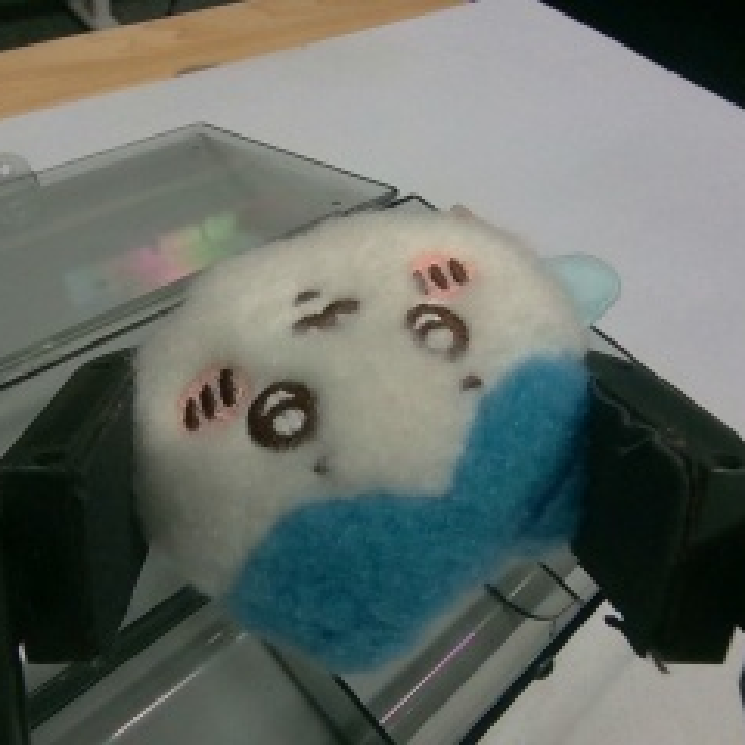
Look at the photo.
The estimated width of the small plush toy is 5.2 cm.
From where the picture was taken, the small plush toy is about 7.0 cm away.
